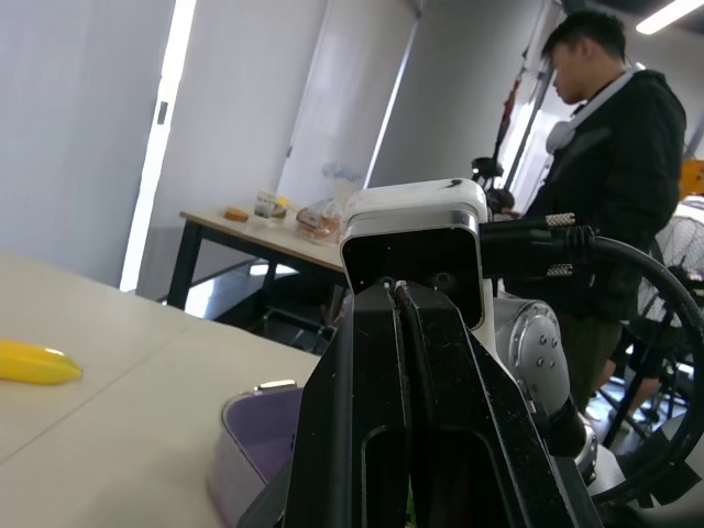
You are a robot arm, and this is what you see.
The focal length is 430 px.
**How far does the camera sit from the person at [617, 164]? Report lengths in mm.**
950 millimeters, roughly.

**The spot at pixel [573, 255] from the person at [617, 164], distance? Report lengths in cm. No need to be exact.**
Best guess: 99 centimeters.

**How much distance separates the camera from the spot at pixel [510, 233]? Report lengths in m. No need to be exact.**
Looks like 0.14 meters.

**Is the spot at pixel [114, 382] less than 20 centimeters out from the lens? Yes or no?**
no

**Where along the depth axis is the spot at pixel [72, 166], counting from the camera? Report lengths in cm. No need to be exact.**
96 centimeters.

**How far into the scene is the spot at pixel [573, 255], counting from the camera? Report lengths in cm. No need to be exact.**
Depth: 14 centimeters.

